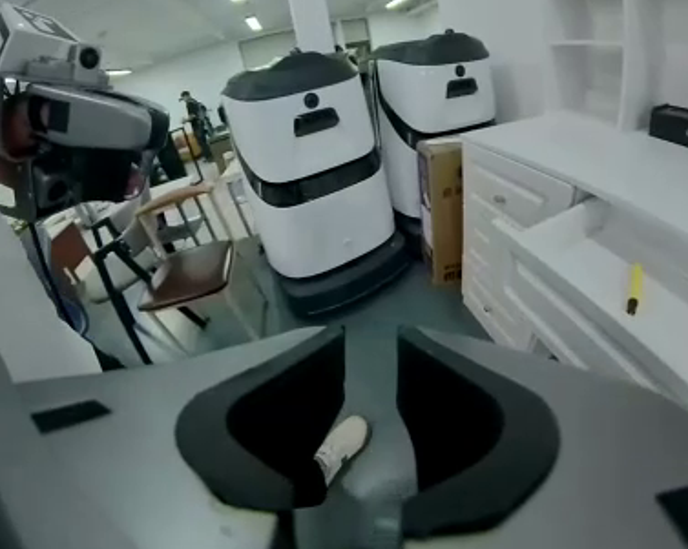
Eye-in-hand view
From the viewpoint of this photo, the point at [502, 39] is 88.7 cm away.
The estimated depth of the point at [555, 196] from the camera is 44.9 cm.
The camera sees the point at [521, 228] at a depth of 60.0 cm.
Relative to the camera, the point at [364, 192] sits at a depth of 105.8 cm.
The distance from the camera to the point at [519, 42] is 81.5 cm.
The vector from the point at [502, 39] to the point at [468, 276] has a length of 118.3 cm.
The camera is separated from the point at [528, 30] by 73.1 cm.
